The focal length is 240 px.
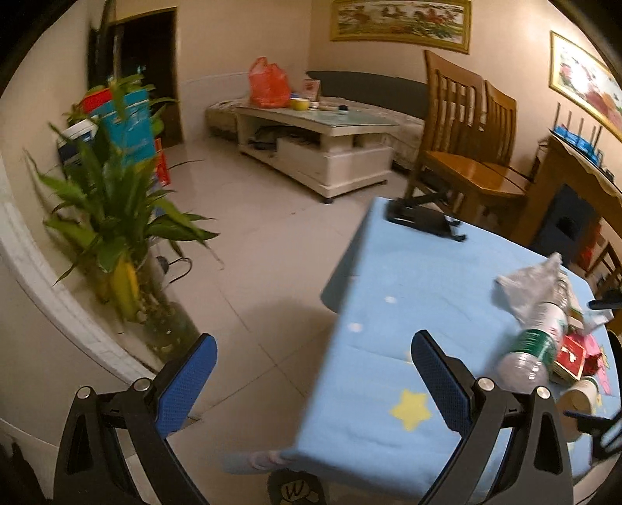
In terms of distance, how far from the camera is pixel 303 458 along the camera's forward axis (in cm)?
14.8

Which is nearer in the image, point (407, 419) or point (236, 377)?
point (407, 419)

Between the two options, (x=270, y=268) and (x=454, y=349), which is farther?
(x=270, y=268)

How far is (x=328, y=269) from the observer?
0.944m

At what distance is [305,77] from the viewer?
257.6 cm

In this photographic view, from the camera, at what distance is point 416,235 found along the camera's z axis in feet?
1.146

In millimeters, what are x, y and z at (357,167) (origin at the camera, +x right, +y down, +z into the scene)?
(260, -588, 1290)

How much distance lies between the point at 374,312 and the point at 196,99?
3.116 metres

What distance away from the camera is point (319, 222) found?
1167 millimetres

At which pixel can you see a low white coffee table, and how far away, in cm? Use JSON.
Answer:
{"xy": [319, 143], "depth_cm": 125.0}

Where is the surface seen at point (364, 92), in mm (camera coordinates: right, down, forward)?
(580, -1984, 2106)

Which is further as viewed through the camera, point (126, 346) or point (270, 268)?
point (270, 268)

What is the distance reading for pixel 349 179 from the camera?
1.305 meters

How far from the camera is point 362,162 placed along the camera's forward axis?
129.4 cm

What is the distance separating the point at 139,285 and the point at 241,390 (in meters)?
0.404

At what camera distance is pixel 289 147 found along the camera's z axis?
52.29 inches

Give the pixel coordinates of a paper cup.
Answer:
(581, 396)

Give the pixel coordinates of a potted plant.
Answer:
(113, 217)

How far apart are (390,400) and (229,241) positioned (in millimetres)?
1013

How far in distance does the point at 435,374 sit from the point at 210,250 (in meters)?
1.035

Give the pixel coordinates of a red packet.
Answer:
[572,356]

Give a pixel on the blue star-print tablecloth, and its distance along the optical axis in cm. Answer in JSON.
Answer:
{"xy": [412, 279], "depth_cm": 28.2}

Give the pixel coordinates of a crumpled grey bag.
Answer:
(533,282)
